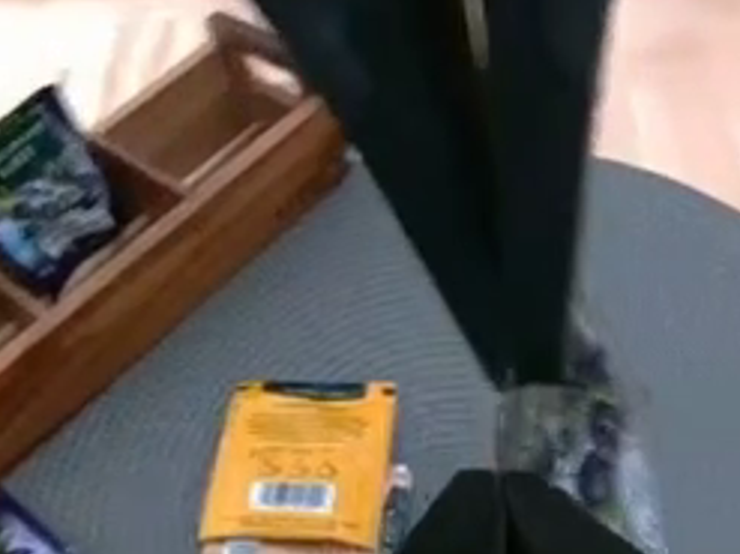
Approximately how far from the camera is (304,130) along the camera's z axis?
16.98 inches

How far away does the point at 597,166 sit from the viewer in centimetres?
46.1

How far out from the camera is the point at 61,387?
0.390 meters

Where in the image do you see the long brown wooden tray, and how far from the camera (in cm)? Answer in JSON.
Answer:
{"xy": [121, 300], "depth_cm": 39.3}

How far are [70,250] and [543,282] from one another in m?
0.347

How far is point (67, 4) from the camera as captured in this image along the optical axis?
59.0 centimetres

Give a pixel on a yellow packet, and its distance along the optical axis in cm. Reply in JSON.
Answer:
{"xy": [304, 456], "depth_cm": 36.8}

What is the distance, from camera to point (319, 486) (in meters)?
0.357

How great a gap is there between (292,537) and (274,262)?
0.143 m

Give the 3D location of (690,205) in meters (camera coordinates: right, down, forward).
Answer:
(0.147, -0.032, 0.440)

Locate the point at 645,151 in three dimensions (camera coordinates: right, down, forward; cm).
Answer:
(13.3, -6.0, 46.8)

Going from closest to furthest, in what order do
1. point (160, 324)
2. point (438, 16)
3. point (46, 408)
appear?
1. point (438, 16)
2. point (46, 408)
3. point (160, 324)

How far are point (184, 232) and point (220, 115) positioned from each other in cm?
9.4

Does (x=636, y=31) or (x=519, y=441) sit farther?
(x=636, y=31)

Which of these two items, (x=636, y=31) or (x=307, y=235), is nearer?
(x=307, y=235)

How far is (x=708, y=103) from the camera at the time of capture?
0.483 m

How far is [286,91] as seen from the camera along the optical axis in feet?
1.529

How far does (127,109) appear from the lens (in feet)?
1.471

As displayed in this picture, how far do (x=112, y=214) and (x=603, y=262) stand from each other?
217mm
